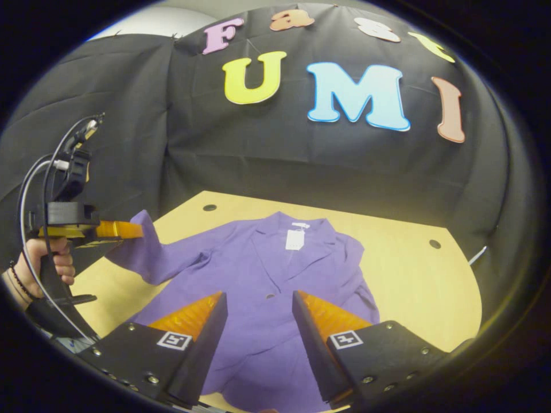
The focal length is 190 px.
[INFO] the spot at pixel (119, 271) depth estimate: 304 mm.
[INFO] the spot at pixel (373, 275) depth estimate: 361 mm.
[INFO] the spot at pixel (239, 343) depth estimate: 204 mm.
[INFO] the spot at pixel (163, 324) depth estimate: 73 mm.
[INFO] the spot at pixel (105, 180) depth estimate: 616 mm.
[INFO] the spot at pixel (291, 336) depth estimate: 219 mm.
